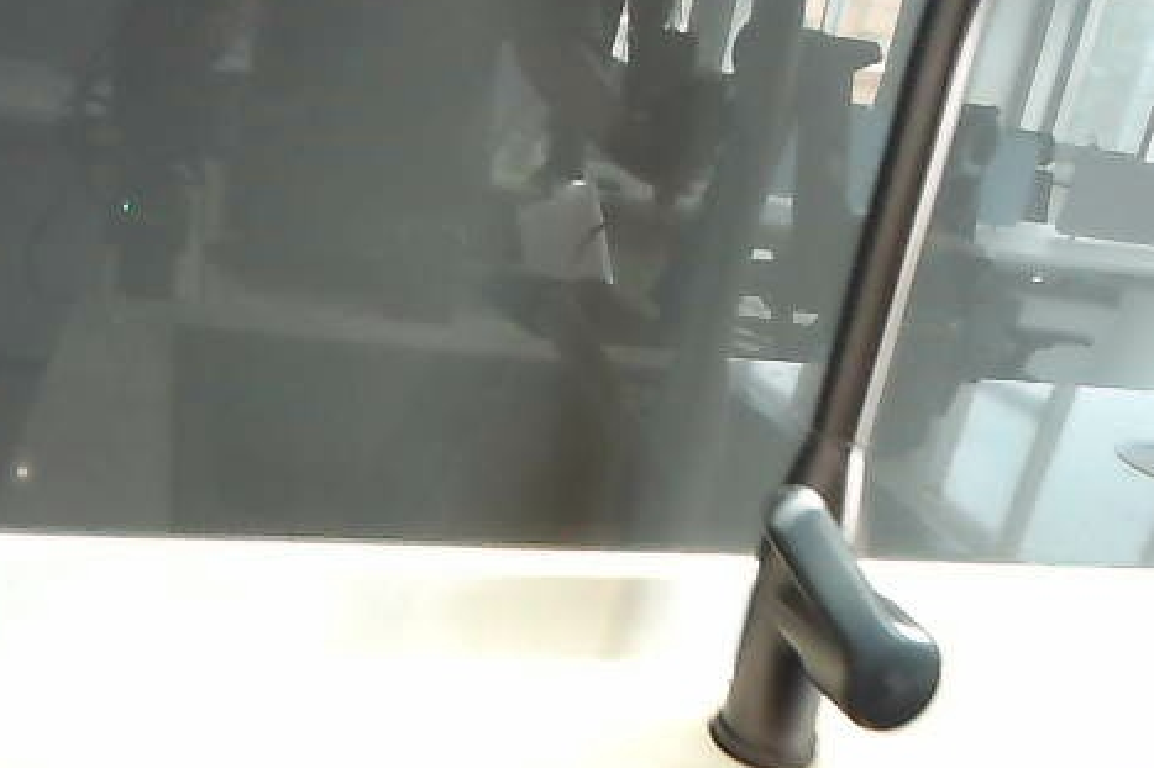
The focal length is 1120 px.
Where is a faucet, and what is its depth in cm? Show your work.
Position in the image: (821, 633)
Edge pixels: (748, 617), (941, 669)
Size in pixels = sqrt((941 - 748)^2 + (669 - 617)^2) = 200 px
True size ≈ 8.2 cm
Distance = focal length * true size / size in pixels = 1120 * 8.2 / 200 = 45.9 cm
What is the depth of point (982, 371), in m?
0.56
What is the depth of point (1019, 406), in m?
0.58
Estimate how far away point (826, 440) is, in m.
0.44
